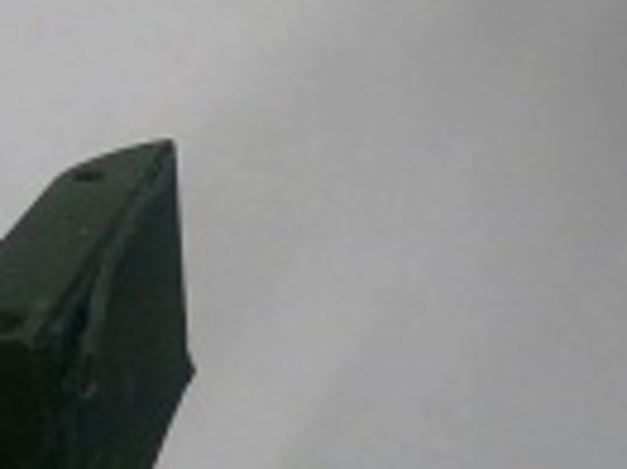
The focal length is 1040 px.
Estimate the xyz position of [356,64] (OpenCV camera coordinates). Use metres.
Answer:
(0.010, -0.040, 0.243)

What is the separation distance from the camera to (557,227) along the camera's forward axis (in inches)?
9.28

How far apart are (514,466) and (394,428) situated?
0.082 feet

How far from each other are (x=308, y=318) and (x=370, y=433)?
1.01 inches

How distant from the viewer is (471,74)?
0.253m

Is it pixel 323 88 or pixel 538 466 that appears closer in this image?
pixel 538 466

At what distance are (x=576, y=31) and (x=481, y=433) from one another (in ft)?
0.397

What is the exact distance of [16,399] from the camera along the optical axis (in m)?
0.074

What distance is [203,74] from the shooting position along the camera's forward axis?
0.230 metres

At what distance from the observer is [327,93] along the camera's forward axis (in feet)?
0.778

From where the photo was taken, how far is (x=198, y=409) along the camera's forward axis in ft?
0.628

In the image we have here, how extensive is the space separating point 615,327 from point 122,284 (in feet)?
0.526

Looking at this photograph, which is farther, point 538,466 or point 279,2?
point 279,2

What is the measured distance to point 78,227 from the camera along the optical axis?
9.0cm

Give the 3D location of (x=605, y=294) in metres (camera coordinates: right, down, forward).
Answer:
(0.066, 0.013, 0.230)

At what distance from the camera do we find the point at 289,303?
0.207 meters

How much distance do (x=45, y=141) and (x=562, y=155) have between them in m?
0.119

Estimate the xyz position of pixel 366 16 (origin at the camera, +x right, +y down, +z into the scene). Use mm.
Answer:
(13, -53, 253)

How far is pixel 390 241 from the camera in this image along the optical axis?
221 millimetres

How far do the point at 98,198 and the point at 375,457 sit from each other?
114 millimetres
